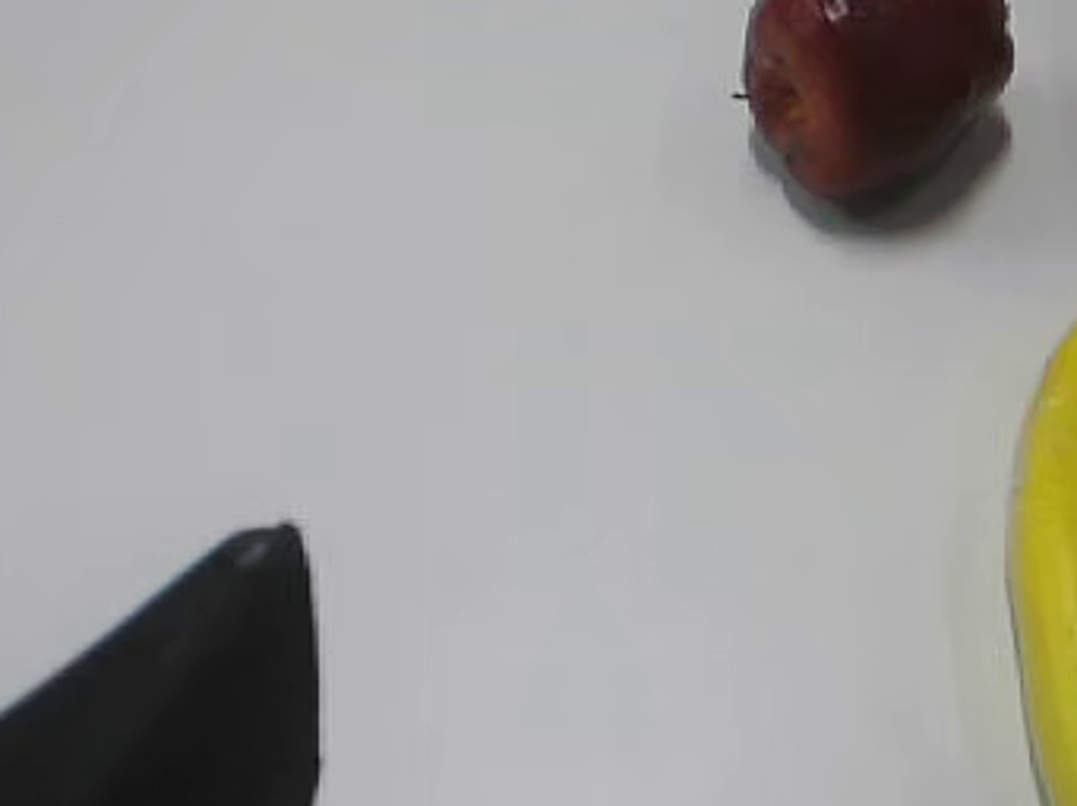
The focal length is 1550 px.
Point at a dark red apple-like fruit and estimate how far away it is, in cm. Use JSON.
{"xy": [873, 45], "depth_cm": 45.1}
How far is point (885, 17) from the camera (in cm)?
45.3
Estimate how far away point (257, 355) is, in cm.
45.7
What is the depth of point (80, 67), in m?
0.55
